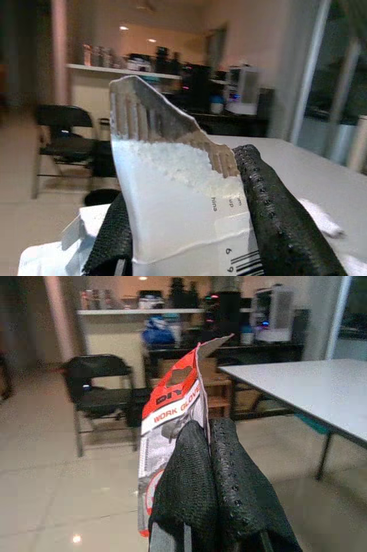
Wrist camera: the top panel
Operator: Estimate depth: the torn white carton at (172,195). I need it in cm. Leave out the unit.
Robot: 6.3
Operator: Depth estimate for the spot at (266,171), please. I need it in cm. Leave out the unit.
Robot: 7.4
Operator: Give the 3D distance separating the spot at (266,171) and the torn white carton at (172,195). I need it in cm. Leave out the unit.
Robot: 3.2
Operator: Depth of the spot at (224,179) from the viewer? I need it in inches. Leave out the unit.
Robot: 2.8
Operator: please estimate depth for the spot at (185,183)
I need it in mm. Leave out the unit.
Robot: 65
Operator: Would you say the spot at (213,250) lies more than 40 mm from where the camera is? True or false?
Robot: True
